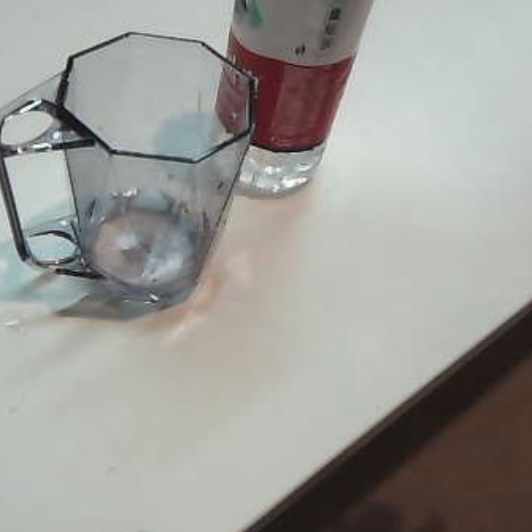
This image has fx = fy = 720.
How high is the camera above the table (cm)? 29
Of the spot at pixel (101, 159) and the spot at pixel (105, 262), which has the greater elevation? spot at pixel (101, 159)
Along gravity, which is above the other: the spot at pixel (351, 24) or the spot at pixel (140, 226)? spot at pixel (351, 24)
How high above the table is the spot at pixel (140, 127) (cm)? 6
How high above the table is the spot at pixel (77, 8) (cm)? 0
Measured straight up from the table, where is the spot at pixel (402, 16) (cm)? 0
